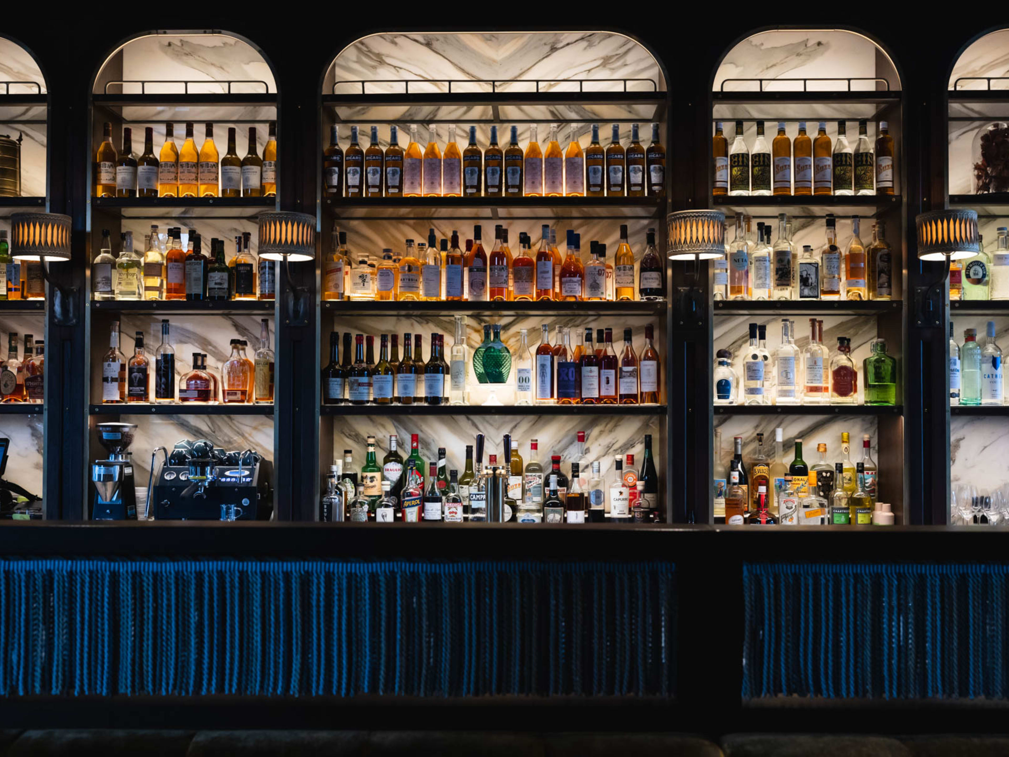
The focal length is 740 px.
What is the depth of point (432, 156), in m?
2.824
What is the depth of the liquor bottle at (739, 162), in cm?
278.3
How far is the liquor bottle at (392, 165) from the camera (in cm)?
284.6
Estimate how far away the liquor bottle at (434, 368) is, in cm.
284.6
